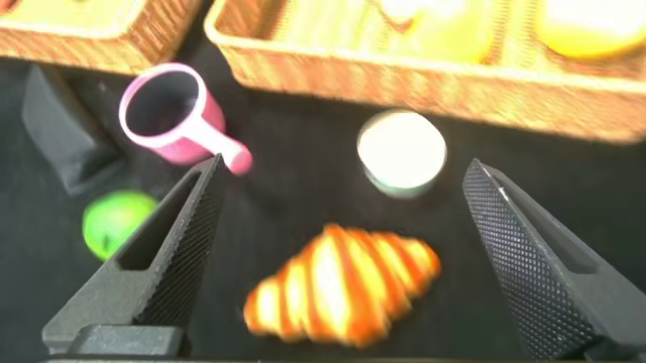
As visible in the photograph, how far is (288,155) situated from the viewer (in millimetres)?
327

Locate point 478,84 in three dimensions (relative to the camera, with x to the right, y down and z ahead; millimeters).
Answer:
(125, -80, 258)

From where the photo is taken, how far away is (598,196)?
263mm

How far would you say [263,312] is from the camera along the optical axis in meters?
0.246

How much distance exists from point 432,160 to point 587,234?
0.132 m

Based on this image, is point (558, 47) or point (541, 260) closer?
point (541, 260)

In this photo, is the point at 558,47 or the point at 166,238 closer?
the point at 166,238

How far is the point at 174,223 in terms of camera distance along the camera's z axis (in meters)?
0.094

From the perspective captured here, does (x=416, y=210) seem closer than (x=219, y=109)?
Yes

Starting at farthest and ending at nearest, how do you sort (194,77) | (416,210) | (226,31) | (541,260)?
(226,31) > (194,77) > (416,210) > (541,260)

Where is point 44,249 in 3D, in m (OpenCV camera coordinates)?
(-0.287, 0.067, 0.337)

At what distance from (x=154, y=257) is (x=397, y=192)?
22.2cm

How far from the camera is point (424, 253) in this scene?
0.252m

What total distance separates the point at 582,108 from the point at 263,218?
27.6 centimetres

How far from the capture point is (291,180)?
1.036 ft

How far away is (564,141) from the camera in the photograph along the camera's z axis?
284 millimetres

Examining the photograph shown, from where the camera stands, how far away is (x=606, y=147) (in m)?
0.276

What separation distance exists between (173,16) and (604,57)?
17.72 inches

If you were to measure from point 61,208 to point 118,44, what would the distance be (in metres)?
0.187

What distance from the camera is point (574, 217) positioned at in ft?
0.853

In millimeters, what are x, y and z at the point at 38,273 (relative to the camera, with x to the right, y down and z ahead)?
(-285, 90, 328)

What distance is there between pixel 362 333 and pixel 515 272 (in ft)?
0.538

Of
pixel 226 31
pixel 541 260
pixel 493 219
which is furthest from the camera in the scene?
pixel 226 31
